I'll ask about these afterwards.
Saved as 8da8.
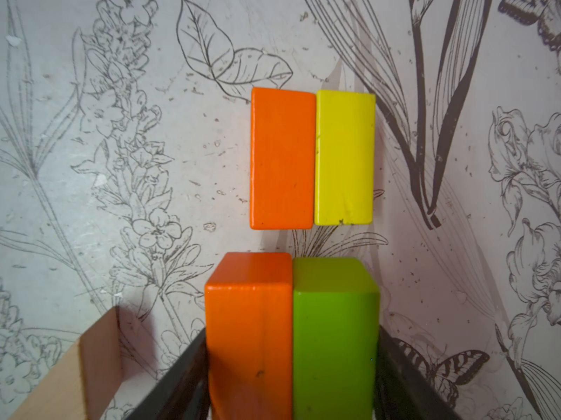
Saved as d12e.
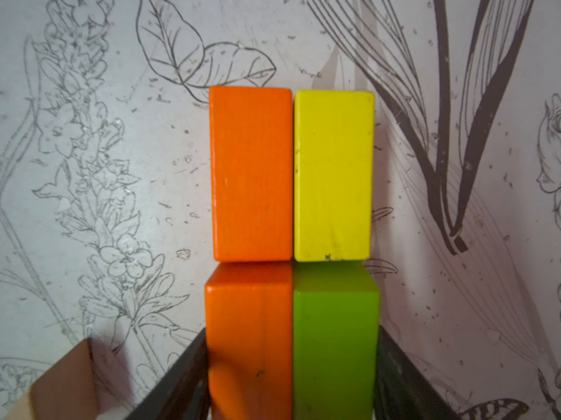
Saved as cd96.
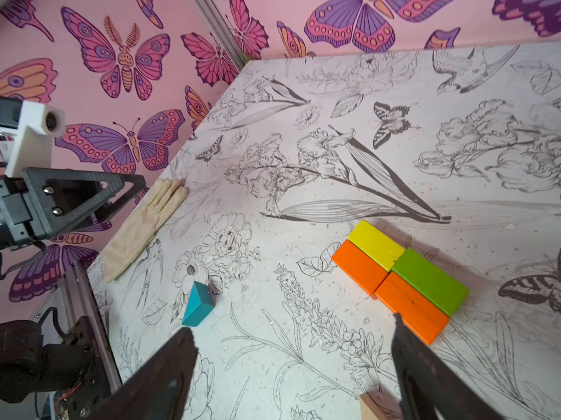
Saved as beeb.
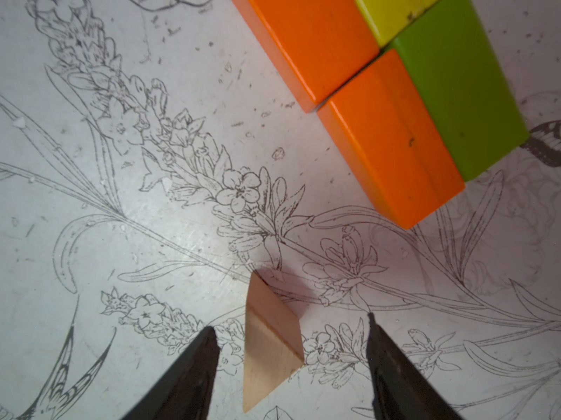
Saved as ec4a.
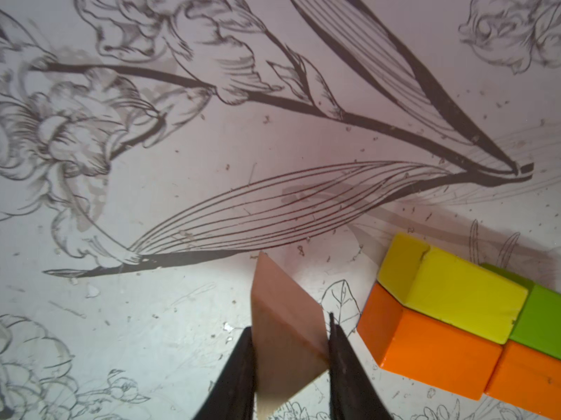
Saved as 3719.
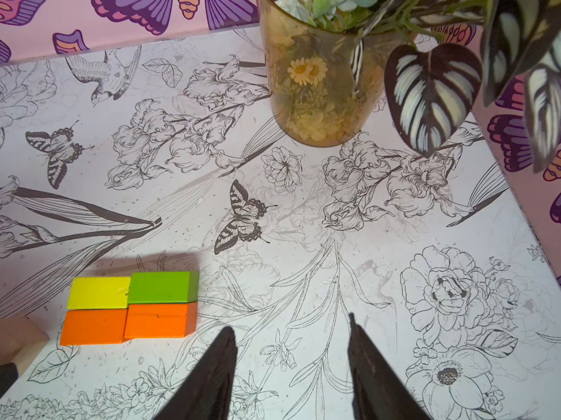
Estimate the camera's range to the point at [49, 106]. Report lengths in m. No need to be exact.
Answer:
0.35
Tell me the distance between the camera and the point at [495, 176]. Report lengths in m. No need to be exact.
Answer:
0.31
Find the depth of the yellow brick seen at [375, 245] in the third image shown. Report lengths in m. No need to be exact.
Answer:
0.26
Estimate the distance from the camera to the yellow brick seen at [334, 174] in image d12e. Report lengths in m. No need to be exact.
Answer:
0.09
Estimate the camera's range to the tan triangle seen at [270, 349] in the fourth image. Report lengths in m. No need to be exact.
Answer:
0.11
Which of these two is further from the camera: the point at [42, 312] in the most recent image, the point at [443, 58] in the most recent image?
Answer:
point at [42, 312] in the most recent image
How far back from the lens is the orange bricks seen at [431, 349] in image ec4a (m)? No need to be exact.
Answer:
0.11
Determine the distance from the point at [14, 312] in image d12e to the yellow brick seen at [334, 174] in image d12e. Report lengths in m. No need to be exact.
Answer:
0.16
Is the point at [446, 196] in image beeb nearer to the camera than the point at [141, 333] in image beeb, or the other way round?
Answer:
point at [446, 196] in image beeb
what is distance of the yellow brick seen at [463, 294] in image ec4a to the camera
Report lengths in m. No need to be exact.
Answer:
0.11
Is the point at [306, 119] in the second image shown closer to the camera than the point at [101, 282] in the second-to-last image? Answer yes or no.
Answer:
Yes
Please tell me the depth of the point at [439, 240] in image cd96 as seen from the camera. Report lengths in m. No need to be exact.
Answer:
0.26
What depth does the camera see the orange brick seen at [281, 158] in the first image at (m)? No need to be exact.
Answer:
0.11
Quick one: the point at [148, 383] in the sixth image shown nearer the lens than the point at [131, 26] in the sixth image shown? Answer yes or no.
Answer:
Yes
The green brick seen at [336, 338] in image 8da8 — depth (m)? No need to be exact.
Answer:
0.08
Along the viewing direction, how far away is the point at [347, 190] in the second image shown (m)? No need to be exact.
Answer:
0.09
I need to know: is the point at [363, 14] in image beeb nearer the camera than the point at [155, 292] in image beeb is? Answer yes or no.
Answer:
Yes
